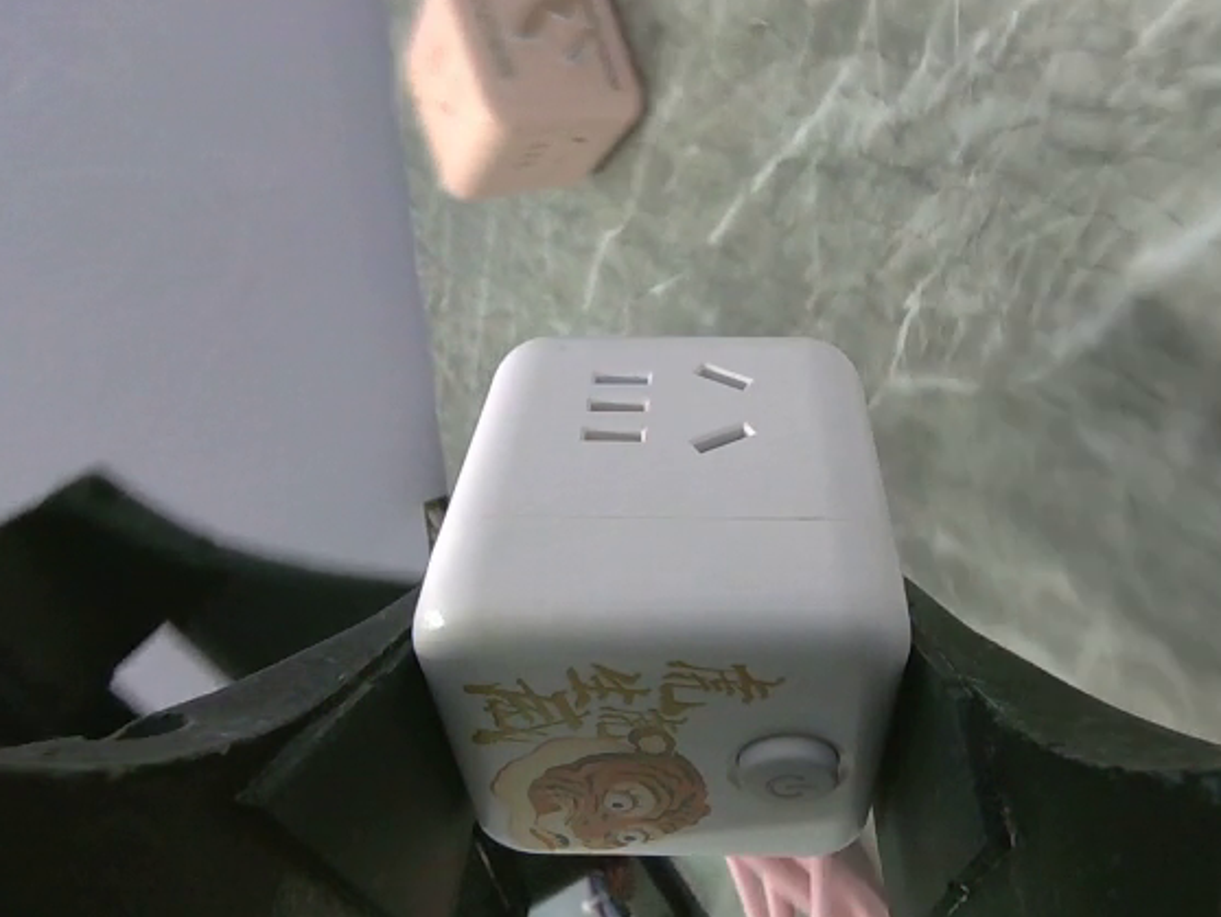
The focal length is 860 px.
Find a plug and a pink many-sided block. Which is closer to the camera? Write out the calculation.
Plug: at (659, 622), depth ≈ 9.4 cm
Pink many-sided block: at (521, 73), depth ≈ 25.8 cm
Depths: 9.4 < 25.8
Closer: plug
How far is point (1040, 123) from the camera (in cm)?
17.0
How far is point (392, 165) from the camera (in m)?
0.551
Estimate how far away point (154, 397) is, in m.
0.547
